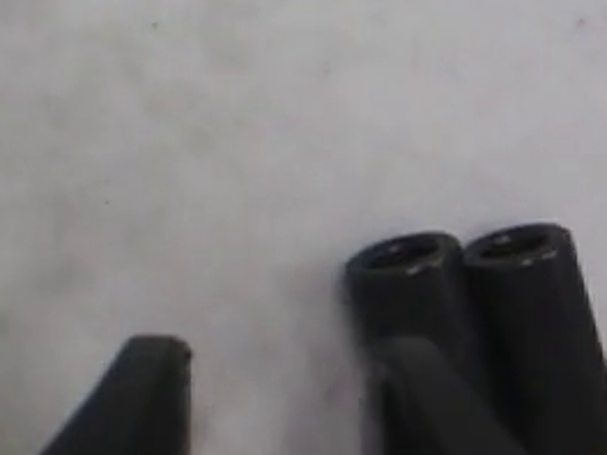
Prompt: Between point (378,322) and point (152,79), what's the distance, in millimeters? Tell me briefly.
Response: Point (152,79) lies at a distance from point (378,322) of about 50 millimeters.

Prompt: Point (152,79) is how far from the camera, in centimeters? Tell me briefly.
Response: The range from the camera to point (152,79) is 16.7 centimeters.

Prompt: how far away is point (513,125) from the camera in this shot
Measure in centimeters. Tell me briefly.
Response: In camera coordinates, point (513,125) has a depth of 18.5 centimeters.

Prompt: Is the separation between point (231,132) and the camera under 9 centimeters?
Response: No.

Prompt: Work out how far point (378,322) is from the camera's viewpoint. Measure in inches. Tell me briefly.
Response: The z-distance from the camera to point (378,322) is 6.8 inches.

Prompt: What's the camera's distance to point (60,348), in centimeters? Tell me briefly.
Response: The distance from the camera to point (60,348) is 16.9 centimeters.

